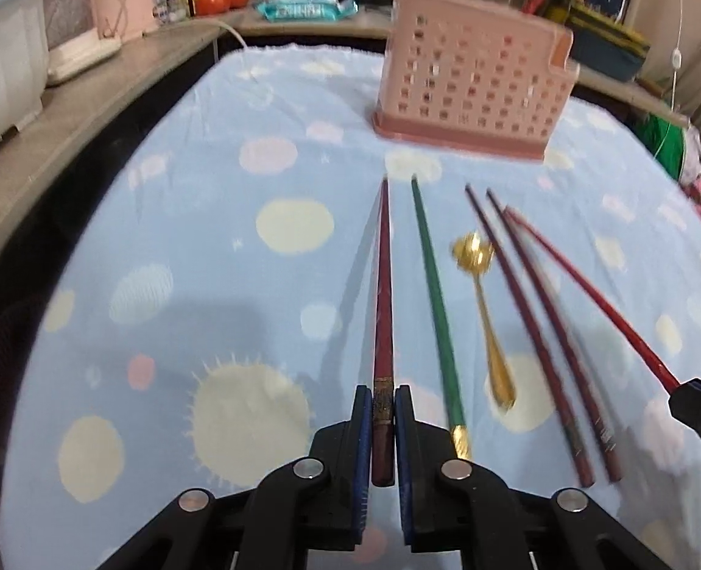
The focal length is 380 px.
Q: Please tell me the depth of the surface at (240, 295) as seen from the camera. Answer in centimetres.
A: Roughly 21.2 cm.
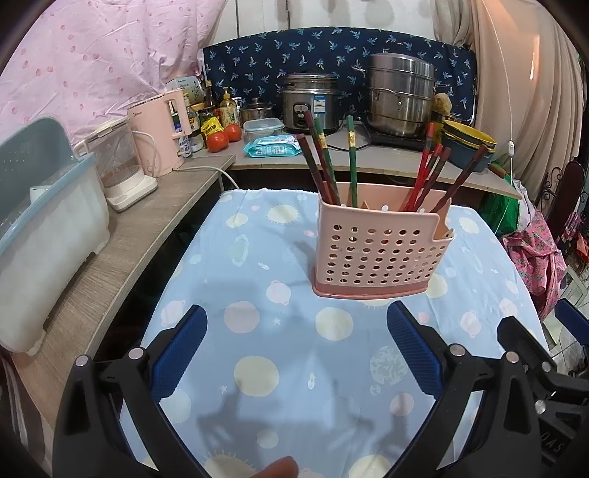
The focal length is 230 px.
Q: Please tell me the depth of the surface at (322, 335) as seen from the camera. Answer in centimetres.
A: Roughly 26.3 cm.
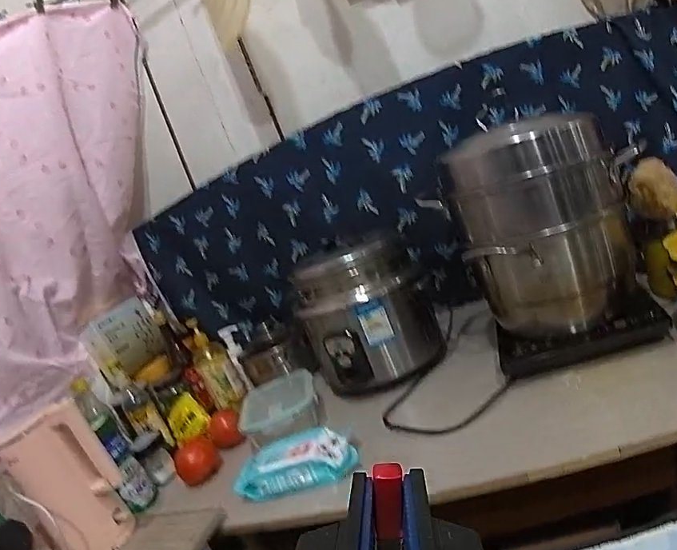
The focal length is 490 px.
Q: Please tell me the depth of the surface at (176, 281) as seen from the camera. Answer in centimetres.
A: Roughly 128.4 cm.
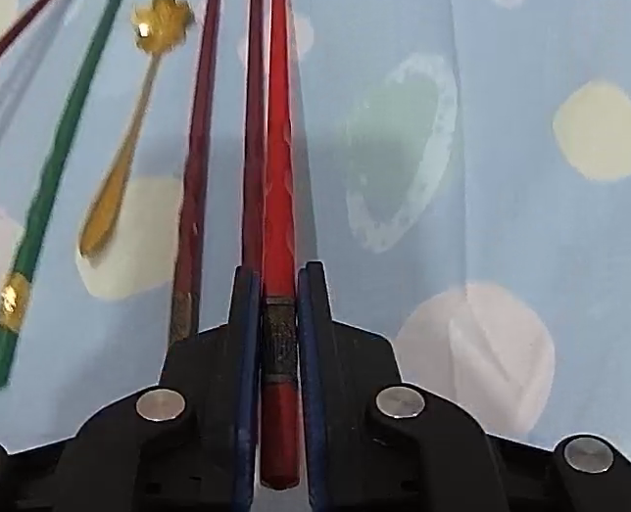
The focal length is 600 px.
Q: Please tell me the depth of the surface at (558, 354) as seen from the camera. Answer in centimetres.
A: Roughly 15.5 cm.
